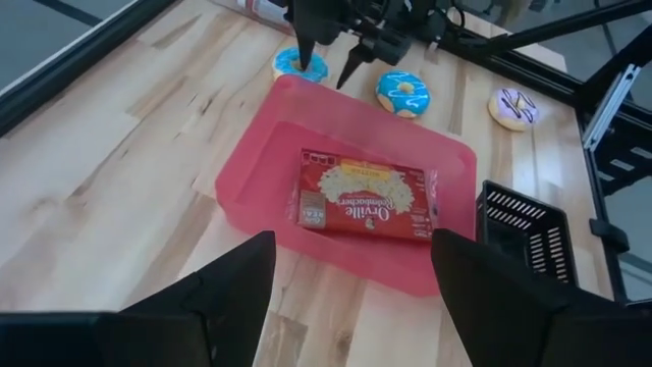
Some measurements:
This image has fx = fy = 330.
<question>how far is the pink bin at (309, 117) in front of gripper along the direction its pointing
A rough figure will do.</question>
<answer>33 centimeters</answer>
<question>From the wrist camera's point of view, how high or low is the blue-iced donut at (401, 91) relative to the gripper's aim? A rough figure will do.</question>
<answer>up: 2 centimeters</answer>
<question>Along the gripper's pointing direction, how far is the fingertip plane from the blue-iced donut at (401, 91)? A rough figure will do.</question>
<answer>41 centimeters</answer>
<question>Looking at the image, does the pink bin sit to the right of the end effector? Reply YES or NO.</question>
<answer>NO</answer>
<question>I need the distance from the fingertips to the red popcorn packet. A rough figure will do.</question>
<answer>27 centimeters</answer>
<question>Figure out whether the basket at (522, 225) lies left or right of the hand.</question>
<answer>right</answer>
